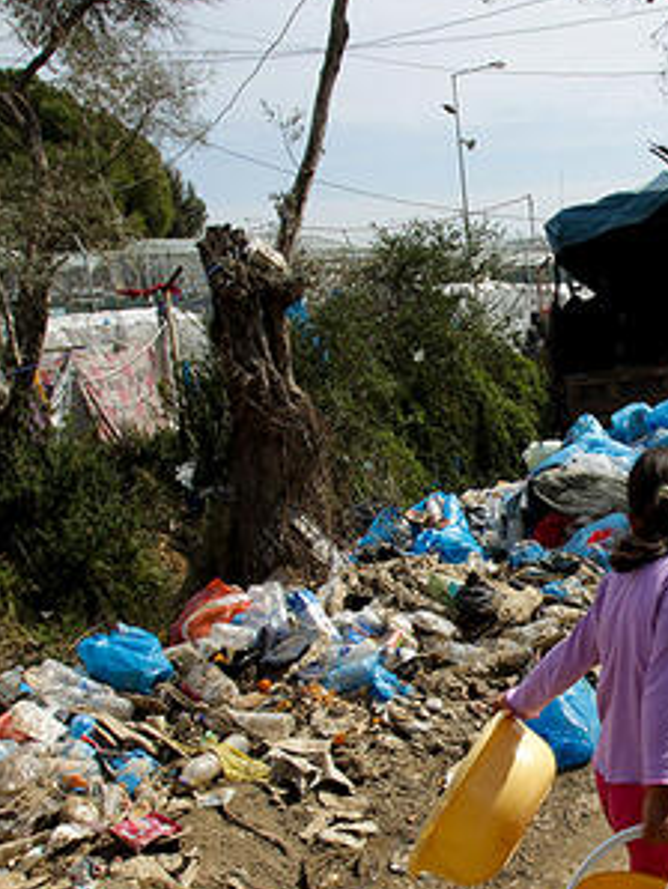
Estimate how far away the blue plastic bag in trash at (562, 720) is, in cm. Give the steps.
Edges: (527, 725), (591, 682)
Real size ≈ 31.2 cm
Size in pixels = √((591 − 527)² + (725 − 682)²) = 77 px
Focal length ≈ 1010 px
Distance = focal length × real size ÷ size in pixels = 1010 × 31.2 ÷ 77 = 409.2 cm
